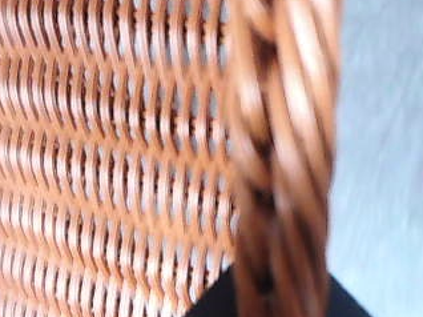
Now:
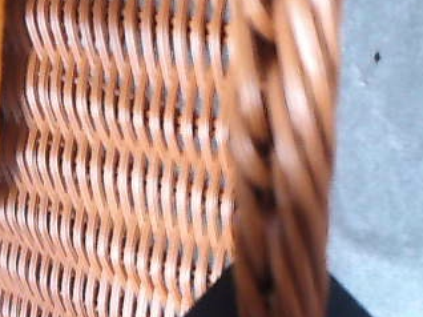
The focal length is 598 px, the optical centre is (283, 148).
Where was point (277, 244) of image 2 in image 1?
moved
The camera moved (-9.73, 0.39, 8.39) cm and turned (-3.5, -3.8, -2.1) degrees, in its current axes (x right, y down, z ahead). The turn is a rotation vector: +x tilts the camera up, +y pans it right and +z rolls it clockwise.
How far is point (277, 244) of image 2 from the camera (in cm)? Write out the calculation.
In image 1: it moved, so can't triangulate
Depth ≈ 8.9 cm
